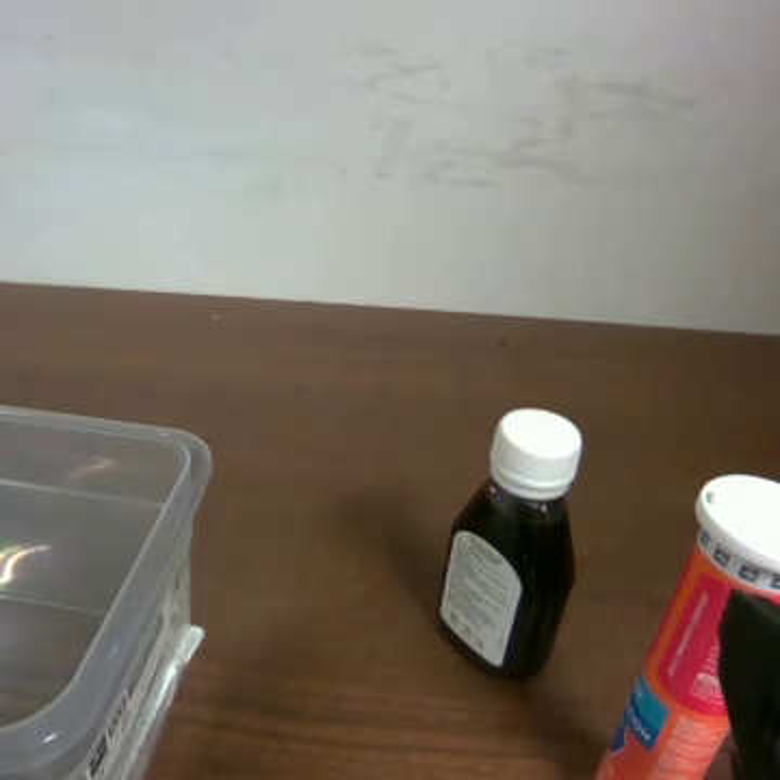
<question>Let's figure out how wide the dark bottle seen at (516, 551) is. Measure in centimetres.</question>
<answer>Approx. 4.6 cm</answer>
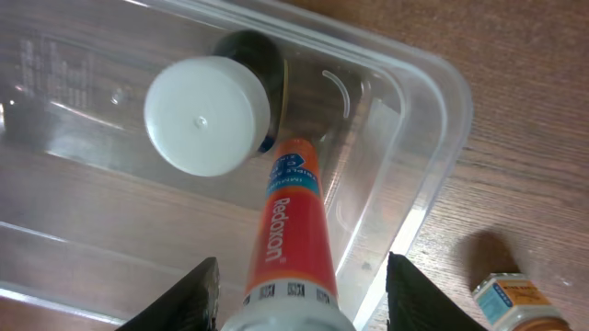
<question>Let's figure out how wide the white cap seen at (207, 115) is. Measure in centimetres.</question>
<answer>Approx. 3.2 cm</answer>
